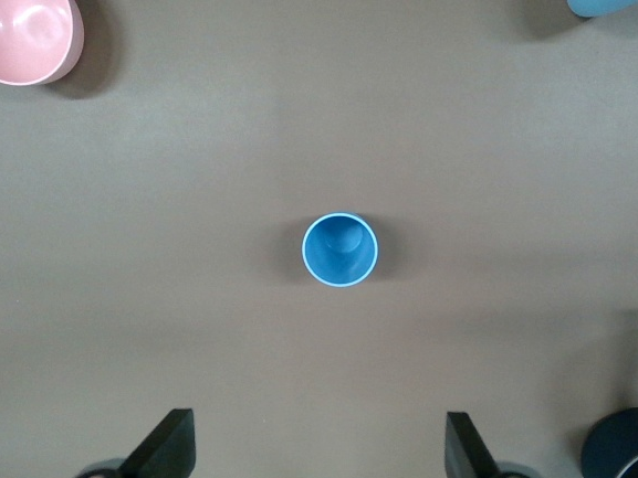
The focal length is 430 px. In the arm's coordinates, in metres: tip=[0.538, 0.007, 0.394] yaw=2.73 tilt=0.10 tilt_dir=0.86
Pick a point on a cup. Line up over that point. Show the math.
Cup: at (341, 245)
Where the gripper would land: (349, 249)
Offset right in the image ≈ -0.010 m
Offset up in the image ≈ 0.005 m
Image right, in the arm's axes = (cos(yaw), sin(yaw)) = (cos(2.73), sin(2.73)) = (-0.916, 0.400)
Image up, in the arm's axes = (-sin(yaw), cos(yaw)) = (-0.400, -0.916)
Move = offset right * image right + offset up * image up = -0.010 * (-0.916, 0.400) + 0.005 * (-0.400, -0.916) = (0.007, -0.009) m
Target = tip + move = (0.538, 0.007) + (0.007, -0.009) = (0.545, -0.002) m
Length of the move = sqrt(0.007^2 + (-0.009)^2) = 0.011 m
Lined up before moving (within 0.02 m)? 0.011 < 0.02, so yes
